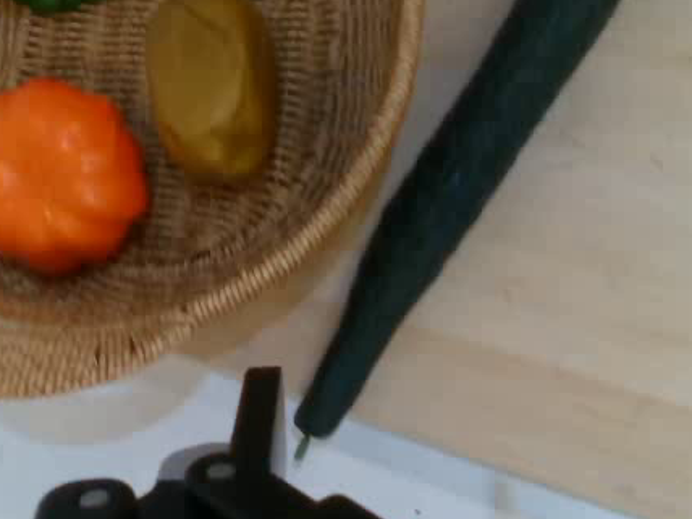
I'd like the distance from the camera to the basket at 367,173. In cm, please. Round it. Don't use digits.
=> thirty-seven centimetres
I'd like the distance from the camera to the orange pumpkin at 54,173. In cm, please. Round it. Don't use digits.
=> forty-one centimetres
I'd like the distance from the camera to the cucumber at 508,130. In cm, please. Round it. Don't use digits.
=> forty-two centimetres
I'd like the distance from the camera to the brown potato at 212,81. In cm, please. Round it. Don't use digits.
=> forty centimetres
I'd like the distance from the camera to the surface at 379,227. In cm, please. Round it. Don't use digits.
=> forty-three centimetres
